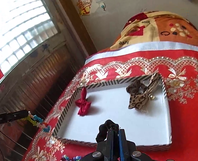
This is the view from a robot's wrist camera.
Q1. Along the viewing direction, how far away is the patterned blanket at column 161, row 30? Measure in centimetres.
A1. 48.1

Q2. What's the camera's distance to the point at column 104, row 16? Measure in centimetres.
A2. 74.7

Q3. Say the depth of the point at column 147, row 118. Measure in centimetres.
A3. 24.1

Q4. Which has more distance from the camera: the point at column 40, row 142 or the point at column 51, row 94?
A4. point at column 51, row 94

Q5. What distance separates the point at column 96, row 121 from the camera? Measure in centimetres.
A5. 31.1

Q6. what depth is the point at column 61, row 84 at
Measure in centimetres.
A6. 72.5

